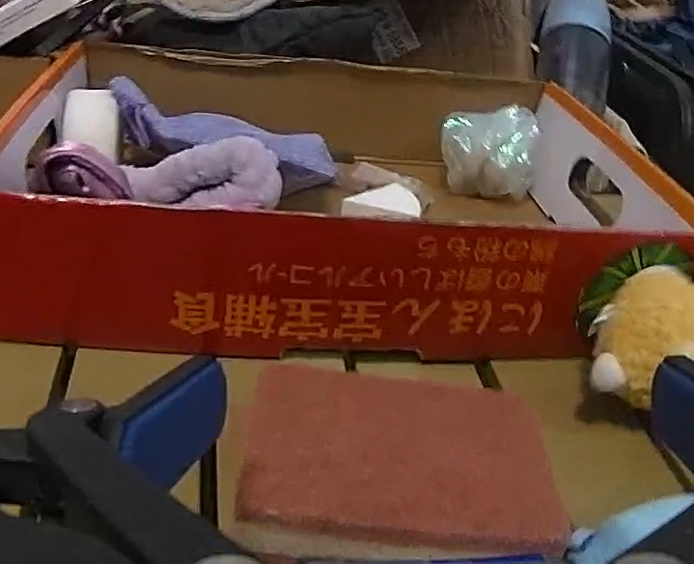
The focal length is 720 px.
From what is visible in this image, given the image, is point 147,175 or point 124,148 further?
point 124,148

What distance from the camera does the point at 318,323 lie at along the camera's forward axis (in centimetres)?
28.8

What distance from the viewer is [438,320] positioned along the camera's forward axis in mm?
295

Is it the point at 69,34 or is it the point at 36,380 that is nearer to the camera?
the point at 36,380

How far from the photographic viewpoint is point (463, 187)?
449mm

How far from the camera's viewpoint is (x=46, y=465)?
87 millimetres

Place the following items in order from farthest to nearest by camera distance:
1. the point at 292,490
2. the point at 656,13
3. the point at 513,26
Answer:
the point at 656,13 > the point at 513,26 > the point at 292,490

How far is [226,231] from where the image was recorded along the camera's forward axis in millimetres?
260

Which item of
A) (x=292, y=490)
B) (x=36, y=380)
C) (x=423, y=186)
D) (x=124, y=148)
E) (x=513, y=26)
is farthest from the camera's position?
(x=513, y=26)

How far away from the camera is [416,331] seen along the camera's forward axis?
0.976ft

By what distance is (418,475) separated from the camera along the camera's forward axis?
0.692 ft

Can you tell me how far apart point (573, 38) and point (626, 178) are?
0.30m

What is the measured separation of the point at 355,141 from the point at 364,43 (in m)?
0.07

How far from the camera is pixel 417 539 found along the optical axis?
0.20m

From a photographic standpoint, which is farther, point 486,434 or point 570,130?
point 570,130

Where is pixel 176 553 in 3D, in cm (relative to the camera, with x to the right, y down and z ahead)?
(-1.7, 2.7, 6.7)

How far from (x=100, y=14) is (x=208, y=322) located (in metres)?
0.27

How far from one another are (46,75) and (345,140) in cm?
20.8

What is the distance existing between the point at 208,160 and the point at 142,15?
249 millimetres

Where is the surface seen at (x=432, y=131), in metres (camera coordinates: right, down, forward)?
(0.058, -0.103, 0.486)

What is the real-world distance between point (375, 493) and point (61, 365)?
0.15 m

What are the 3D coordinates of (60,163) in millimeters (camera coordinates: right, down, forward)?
(-114, -43, 267)

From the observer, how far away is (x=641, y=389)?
0.26 metres
